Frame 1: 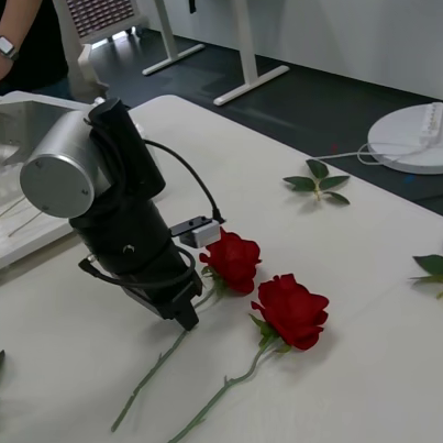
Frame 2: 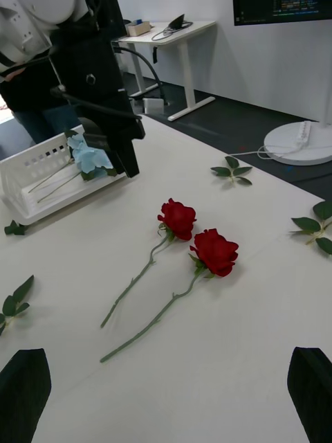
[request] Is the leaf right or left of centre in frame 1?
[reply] right
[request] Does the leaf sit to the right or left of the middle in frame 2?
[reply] left
